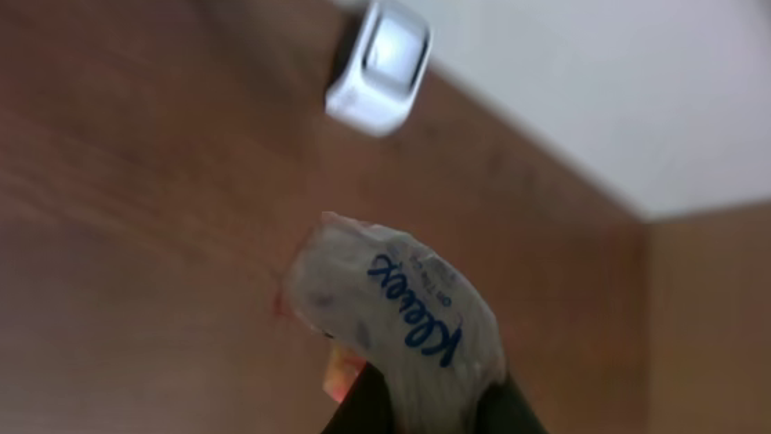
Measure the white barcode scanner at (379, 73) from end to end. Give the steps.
Actual span ~ 14.7 cm
Edges: (353, 126), (411, 11)
Apparent span = sqrt((411 - 353)**2 + (126 - 11)**2) = 129 px
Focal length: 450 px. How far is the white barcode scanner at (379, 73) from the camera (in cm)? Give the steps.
Depth = focal length * actual span / apparent span = 450 * 14.7 / 129 = 51.3 cm
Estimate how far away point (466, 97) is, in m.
0.696
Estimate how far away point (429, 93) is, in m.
0.642
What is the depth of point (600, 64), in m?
0.599
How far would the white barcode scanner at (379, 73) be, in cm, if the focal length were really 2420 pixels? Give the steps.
Depth = focal length * actual span / apparent span = 2420 * 14.7 / 129 = 275.8 cm
